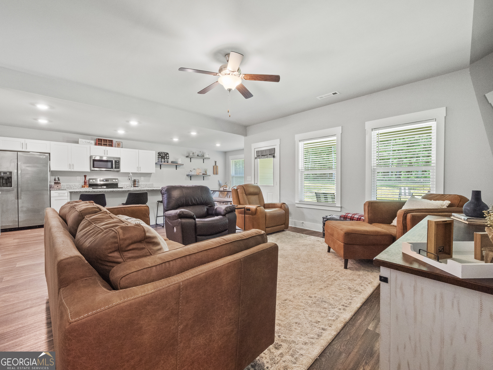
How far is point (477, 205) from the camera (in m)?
1.492
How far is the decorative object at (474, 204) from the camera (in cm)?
156.0
